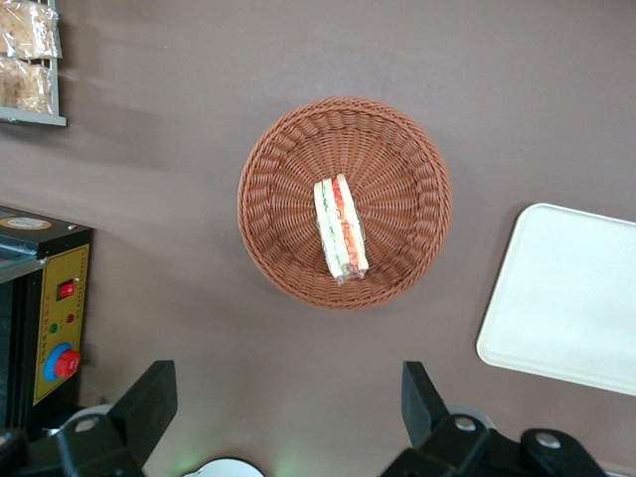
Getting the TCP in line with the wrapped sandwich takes 40 millimeters right and 16 millimeters up.
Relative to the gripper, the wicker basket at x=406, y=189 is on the right.
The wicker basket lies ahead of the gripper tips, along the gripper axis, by 411 millimeters.
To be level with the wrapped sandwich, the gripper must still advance 342 millimeters.
